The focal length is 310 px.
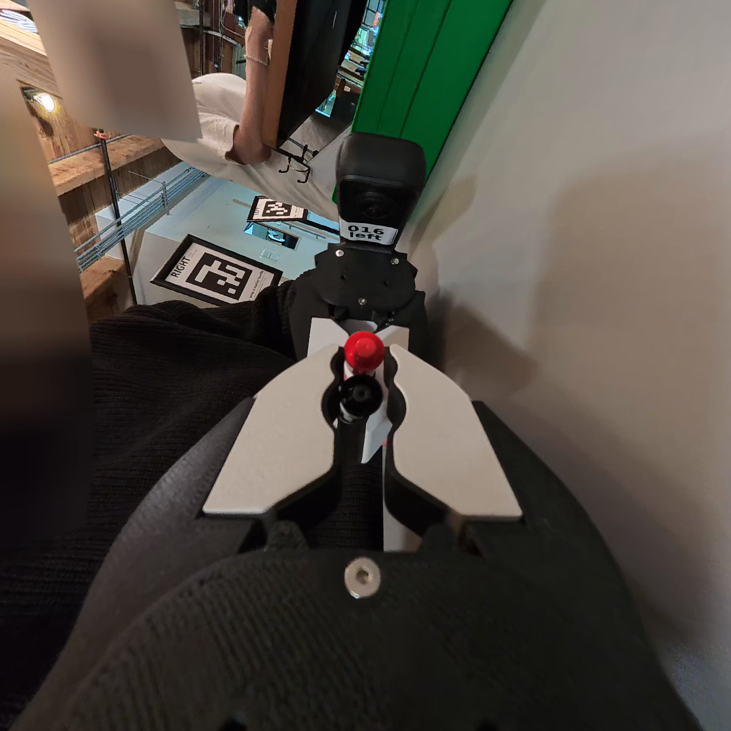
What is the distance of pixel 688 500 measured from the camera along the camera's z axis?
0.075 meters

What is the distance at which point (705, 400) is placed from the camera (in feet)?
0.254

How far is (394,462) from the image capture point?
0.246 ft

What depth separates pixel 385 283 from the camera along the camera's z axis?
0.219m

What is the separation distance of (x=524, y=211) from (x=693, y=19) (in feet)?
0.254

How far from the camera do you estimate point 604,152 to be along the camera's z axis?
128 mm

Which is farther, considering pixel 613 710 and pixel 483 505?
pixel 483 505

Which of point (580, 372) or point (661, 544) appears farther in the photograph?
point (580, 372)

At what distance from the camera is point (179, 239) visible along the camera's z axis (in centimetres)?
396.5

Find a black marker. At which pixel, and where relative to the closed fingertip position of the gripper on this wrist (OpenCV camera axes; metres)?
(358, 395), offset (-0.003, 0.020, -0.018)

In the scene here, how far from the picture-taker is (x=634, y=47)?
128 millimetres

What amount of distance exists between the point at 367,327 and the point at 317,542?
0.175 m

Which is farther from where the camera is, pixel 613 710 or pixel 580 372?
pixel 580 372

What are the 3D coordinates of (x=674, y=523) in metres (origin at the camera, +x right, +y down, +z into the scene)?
(0.077, 0.039, 0.077)

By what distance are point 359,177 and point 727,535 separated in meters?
0.171

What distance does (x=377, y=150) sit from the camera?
0.478ft

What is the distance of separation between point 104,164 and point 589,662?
461.4cm

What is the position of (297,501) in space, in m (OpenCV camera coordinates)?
(-0.015, 0.029, 0.066)
